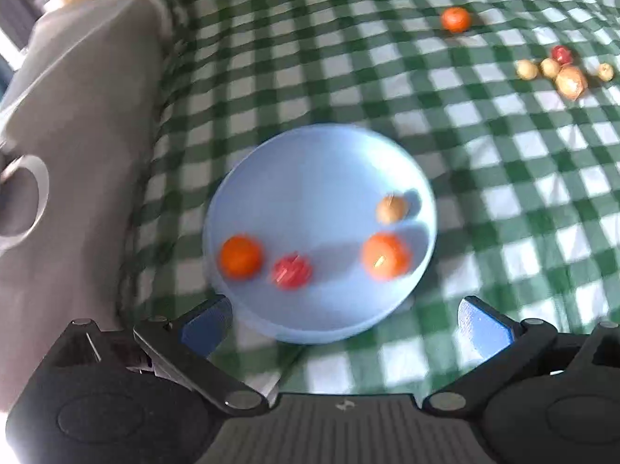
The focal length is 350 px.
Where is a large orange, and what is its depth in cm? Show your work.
Pixel: (241, 256)
Opposite edges: (240, 235), (240, 279)
Span in the image = 279 - 235 = 44 px
Actual span ≈ 3.6 cm
Depth = focal length · actual span / span in the image = 350 · 3.6 / 44 = 28.6 cm
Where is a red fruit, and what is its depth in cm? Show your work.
Pixel: (291, 273)
Opposite edges: (282, 257), (299, 286)
Span in the image = √((299 - 282)² + (286 - 257)²) = 34 px
Actual span ≈ 2.6 cm
Depth = focal length · actual span / span in the image = 350 · 2.6 / 34 = 26.8 cm
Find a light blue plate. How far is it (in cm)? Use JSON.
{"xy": [306, 192], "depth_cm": 31.4}
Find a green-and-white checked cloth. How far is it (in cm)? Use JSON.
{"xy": [306, 11], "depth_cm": 45.0}
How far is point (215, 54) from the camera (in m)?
0.43
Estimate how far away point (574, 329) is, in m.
0.24
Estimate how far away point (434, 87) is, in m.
0.36
